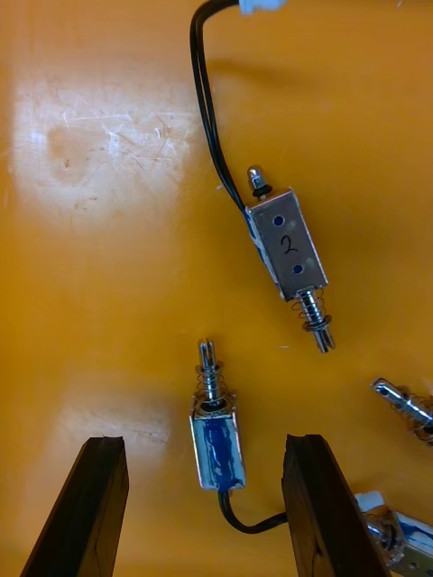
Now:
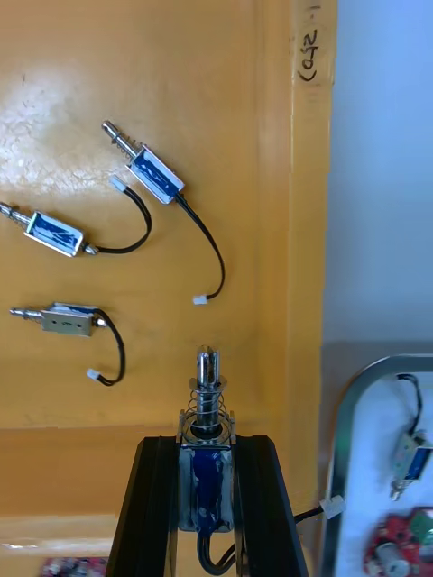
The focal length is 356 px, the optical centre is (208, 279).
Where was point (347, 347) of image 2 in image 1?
out of view
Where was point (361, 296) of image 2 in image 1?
out of view
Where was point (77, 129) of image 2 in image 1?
out of view
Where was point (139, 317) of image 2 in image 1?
out of view
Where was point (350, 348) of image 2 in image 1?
out of view
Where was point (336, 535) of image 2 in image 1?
out of view
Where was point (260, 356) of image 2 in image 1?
out of view
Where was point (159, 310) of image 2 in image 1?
out of view
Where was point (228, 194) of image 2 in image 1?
out of view
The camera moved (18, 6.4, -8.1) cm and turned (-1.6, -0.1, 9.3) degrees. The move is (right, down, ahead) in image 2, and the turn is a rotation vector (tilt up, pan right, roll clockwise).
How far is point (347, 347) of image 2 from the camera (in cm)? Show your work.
Match in image 1: out of view, so can't triangulate
Estimated depth ≈ 23.0 cm
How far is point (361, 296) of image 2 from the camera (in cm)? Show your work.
Match in image 1: out of view, so can't triangulate
Estimated depth ≈ 22.1 cm
